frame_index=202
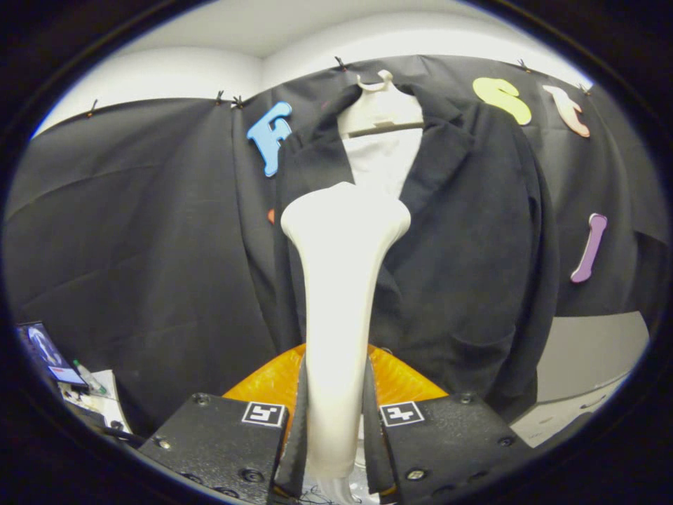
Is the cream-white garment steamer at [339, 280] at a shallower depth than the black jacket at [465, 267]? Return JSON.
{"answer": true}
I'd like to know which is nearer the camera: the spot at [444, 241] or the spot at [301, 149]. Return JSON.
{"answer": "spot at [444, 241]"}
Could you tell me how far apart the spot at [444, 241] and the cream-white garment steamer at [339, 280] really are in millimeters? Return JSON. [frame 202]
{"answer_mm": 183}
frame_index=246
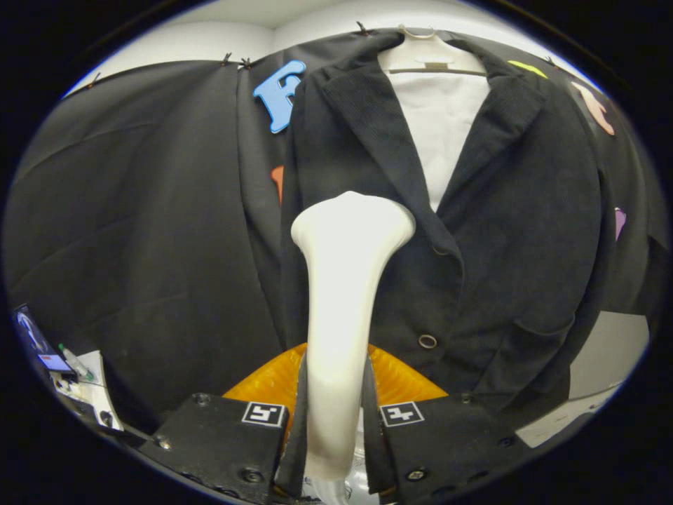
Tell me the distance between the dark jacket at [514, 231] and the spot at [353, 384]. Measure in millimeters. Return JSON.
{"answer_mm": 198}
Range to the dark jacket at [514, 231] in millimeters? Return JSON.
{"answer_mm": 161}
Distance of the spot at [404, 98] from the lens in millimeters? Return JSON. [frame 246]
{"answer_mm": 185}
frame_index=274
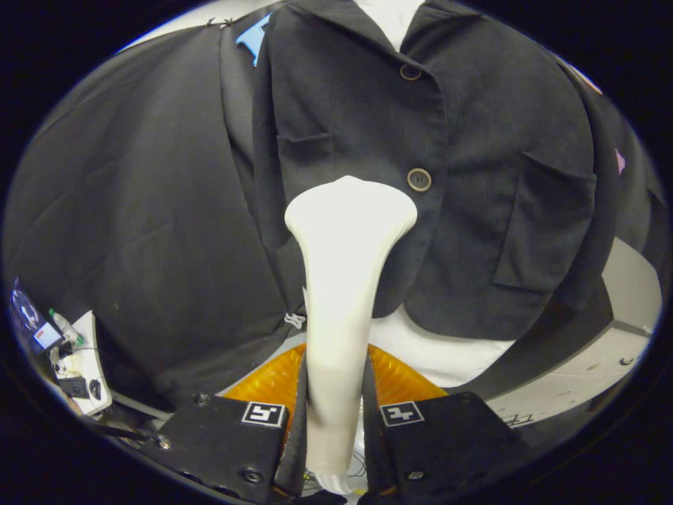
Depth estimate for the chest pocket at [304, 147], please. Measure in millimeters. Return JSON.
{"answer_mm": 230}
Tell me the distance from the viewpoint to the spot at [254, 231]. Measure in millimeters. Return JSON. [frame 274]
{"answer_mm": 977}
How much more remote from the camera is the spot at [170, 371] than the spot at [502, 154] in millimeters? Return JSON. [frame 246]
{"answer_mm": 497}
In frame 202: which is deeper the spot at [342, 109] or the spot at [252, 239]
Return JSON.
{"answer": "spot at [252, 239]"}
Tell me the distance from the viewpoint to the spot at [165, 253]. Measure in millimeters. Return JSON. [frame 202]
{"answer_mm": 684}
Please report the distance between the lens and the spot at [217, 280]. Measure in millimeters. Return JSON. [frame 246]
{"answer_mm": 829}
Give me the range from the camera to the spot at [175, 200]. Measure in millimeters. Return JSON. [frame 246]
{"answer_mm": 629}
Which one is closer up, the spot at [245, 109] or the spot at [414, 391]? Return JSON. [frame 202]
{"answer": "spot at [414, 391]"}
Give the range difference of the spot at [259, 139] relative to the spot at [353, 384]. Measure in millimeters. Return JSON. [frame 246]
{"answer_mm": 699}
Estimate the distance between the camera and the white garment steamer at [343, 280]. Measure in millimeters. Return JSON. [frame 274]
{"answer_mm": 124}
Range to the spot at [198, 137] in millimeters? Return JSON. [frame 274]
{"answer_mm": 621}
